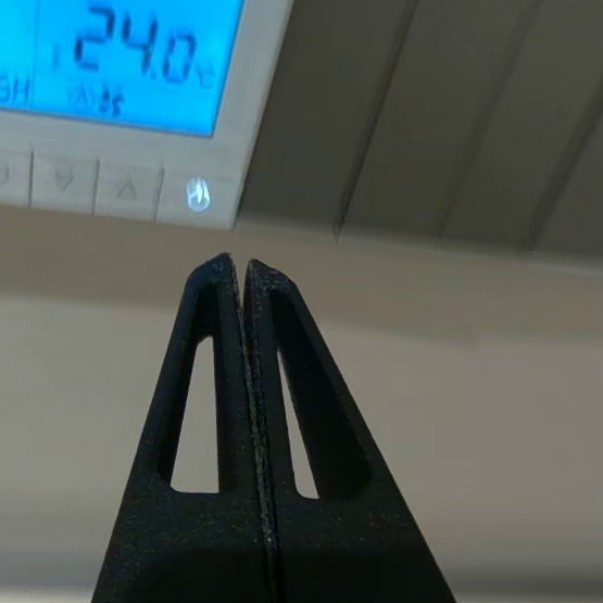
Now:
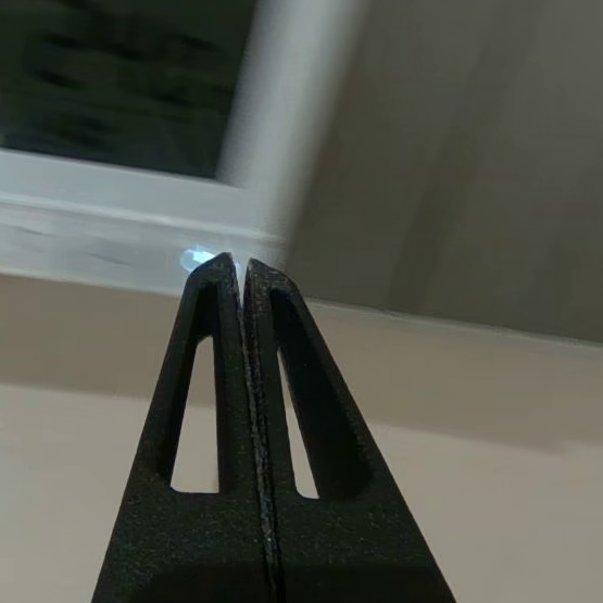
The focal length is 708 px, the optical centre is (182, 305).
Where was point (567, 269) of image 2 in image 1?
[464, 194]
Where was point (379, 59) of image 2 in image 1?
[317, 41]
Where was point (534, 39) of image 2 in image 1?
[426, 25]
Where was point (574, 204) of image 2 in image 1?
[465, 145]
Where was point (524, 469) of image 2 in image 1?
[450, 362]
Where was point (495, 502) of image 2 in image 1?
[429, 390]
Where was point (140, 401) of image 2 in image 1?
[146, 310]
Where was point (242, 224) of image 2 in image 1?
[222, 163]
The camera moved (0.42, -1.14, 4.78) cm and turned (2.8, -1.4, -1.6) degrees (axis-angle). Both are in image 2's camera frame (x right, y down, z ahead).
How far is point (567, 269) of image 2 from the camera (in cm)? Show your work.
Same point in image 1: (464, 194)
Lens distortion: small
With the camera's turn undone = (464, 194) rotated by (-2.8, 1.4, 1.6) degrees = (485, 236)
Shift in x = 485 − 567 = -82 px
Pixels from centre = 485 − 182 = 303 px
Depth = (focal length × move right − pixels from centre × move ahead) / shift = (708 × 0.42 − 303 × 4.78) / (-82) = (297.36 − 1448.34) / (-82) = -1150.98 / (-82) = 14.0 cm
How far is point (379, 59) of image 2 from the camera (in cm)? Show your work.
Same point in image 1: (317, 41)
Lens distortion: small
With the camera's turn undone = (317, 41) rotated by (-2.8, 1.4, 1.6) degrees = (339, 83)
Shift in x = 339 − 379 = -40 px
Pixels from centre = 339 − 182 = 157 px
Depth = (focal length × move right − pixels from centre × move ahead) / shift = (708 × 0.42 − 157 × 4.78) / (-40) = (297.36 − 750.46) / (-40) = -453.1 / (-40) = 11.3 cm
